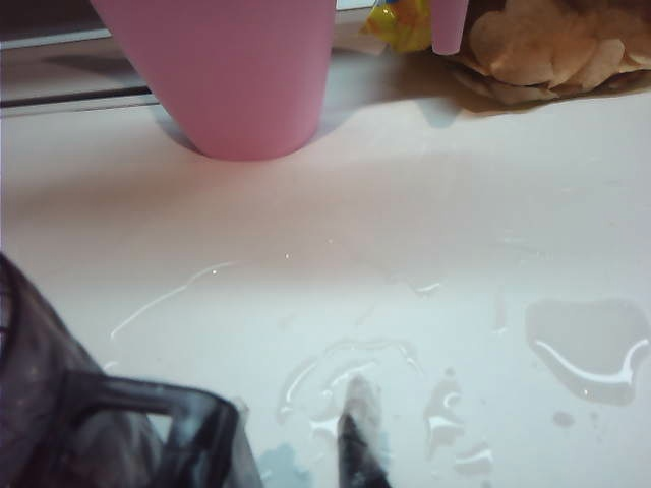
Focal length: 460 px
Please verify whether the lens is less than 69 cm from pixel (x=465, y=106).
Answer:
Yes
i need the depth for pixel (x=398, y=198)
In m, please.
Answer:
Approximately 0.230 m
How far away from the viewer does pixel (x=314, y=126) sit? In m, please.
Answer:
Approximately 0.276 m
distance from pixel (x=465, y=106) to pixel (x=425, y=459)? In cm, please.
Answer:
Approximately 21.4 cm
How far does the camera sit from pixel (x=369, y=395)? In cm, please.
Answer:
Approximately 15.7 cm
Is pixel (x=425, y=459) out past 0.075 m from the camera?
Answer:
Yes
